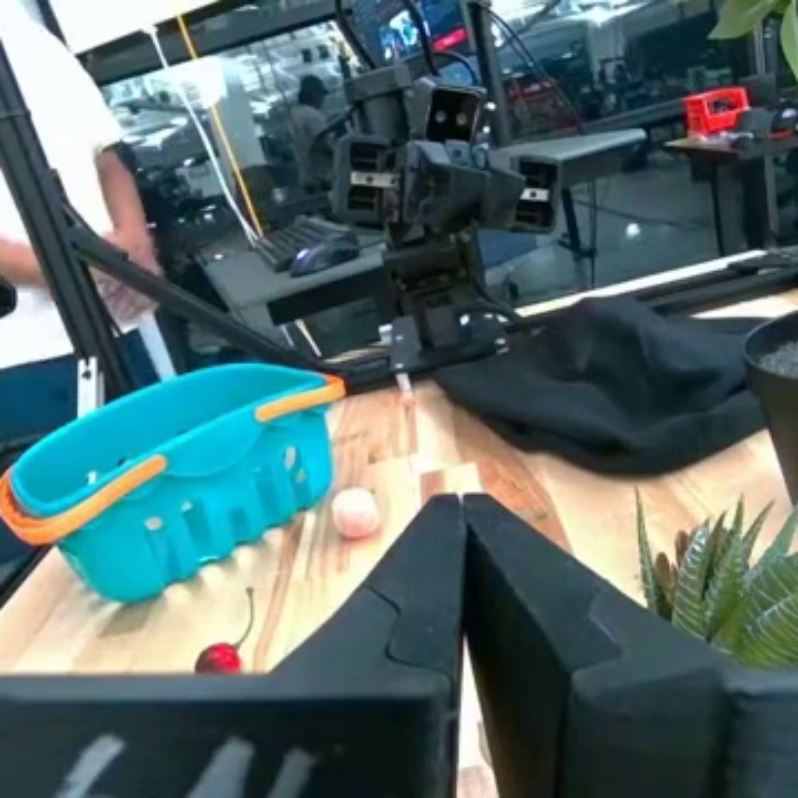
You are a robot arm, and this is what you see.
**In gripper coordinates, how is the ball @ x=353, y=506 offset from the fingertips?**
4.1cm left, then 18.0cm down, then 33.1cm forward.

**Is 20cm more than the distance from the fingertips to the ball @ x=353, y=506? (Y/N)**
N.

